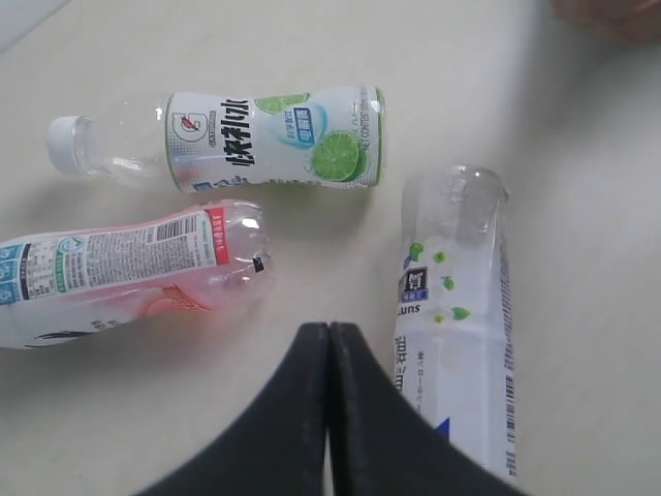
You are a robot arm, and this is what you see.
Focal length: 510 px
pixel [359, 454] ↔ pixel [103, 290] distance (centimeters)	24.8
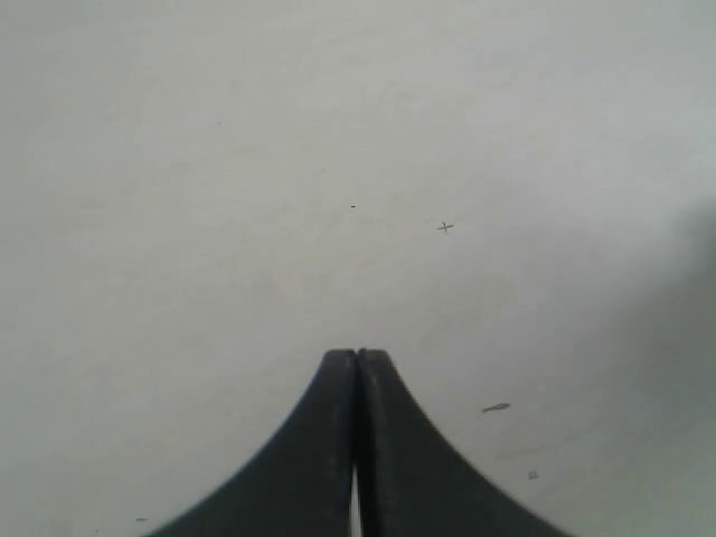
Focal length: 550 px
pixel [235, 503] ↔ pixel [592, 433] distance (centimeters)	24.5
